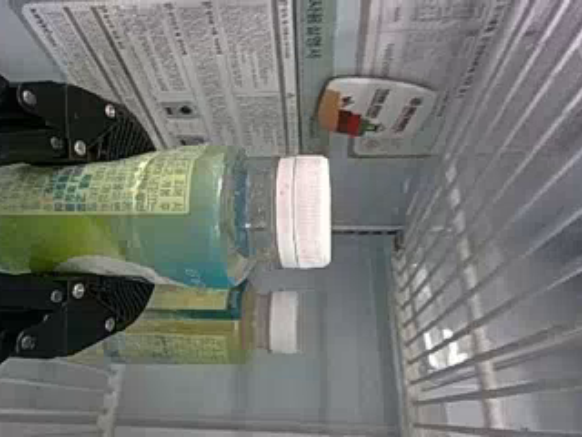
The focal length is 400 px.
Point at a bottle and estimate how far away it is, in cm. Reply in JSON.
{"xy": [175, 215], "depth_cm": 13.1}
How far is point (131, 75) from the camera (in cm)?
23.7
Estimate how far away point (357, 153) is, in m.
0.297
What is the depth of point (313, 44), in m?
0.214
